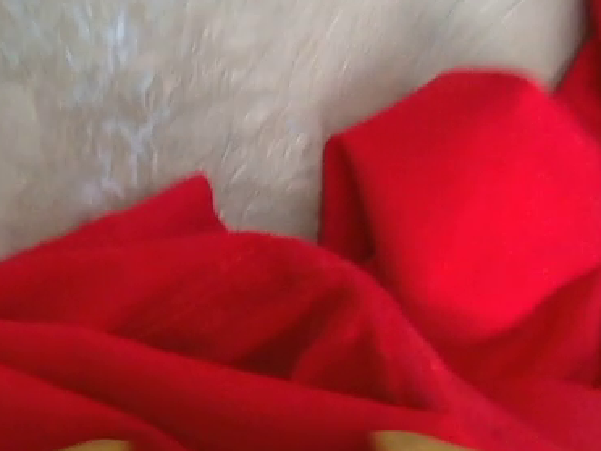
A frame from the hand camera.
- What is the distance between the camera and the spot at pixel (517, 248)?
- Approximately 0.148 m
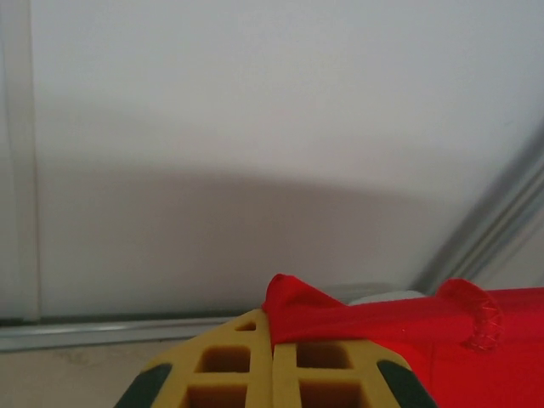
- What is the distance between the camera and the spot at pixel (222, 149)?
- Approximately 0.528 m
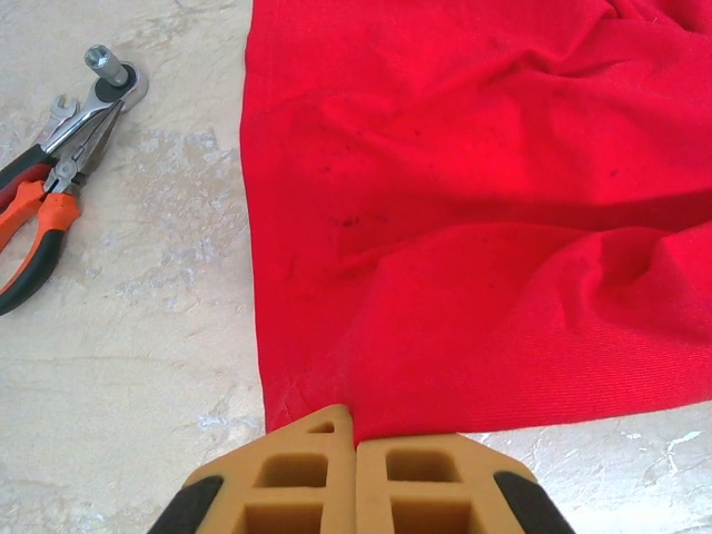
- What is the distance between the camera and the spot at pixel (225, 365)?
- Approximately 0.273 m
